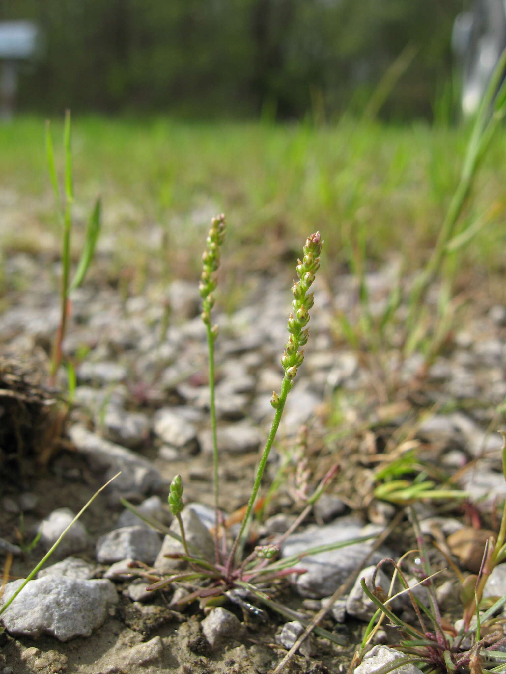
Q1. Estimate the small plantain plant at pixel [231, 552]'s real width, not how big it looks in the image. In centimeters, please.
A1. The true width of the small plantain plant at pixel [231, 552] is 5.2 cm.

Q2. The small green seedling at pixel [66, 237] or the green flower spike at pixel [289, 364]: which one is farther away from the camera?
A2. Of the pair the small green seedling at pixel [66, 237] and the green flower spike at pixel [289, 364], the one farther out is the small green seedling.

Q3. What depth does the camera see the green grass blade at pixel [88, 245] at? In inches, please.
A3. From the viewpoint of this photo, the green grass blade at pixel [88, 245] is 9.7 in away.

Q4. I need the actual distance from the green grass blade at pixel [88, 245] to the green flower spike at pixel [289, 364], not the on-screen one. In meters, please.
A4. The distance from the green grass blade at pixel [88, 245] to the green flower spike at pixel [289, 364] is 0.103 m.

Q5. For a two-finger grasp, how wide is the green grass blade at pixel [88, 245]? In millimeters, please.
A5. Side to side, the width of the green grass blade at pixel [88, 245] is about 3 mm.

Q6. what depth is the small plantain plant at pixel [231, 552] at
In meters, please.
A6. In camera coordinates, the small plantain plant at pixel [231, 552] has a depth of 0.198 m.

